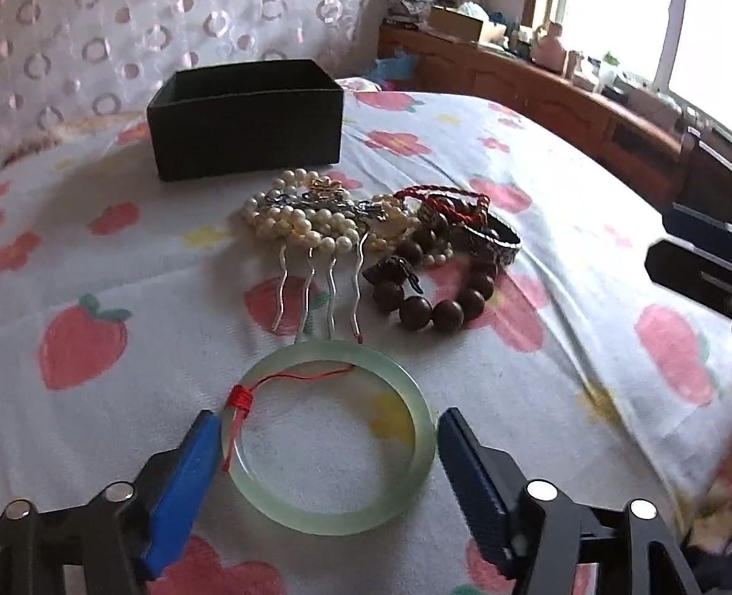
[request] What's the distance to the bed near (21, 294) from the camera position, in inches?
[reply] Its depth is about 6 inches.
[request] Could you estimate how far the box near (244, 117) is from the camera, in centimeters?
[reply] Close to 21 centimeters.
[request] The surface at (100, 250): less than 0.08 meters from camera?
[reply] No
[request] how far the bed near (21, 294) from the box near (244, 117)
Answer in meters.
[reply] Roughly 0.17 meters.
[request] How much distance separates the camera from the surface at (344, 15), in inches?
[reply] I'd say 68 inches.
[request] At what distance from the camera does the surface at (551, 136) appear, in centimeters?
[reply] Estimated at 41 centimeters.
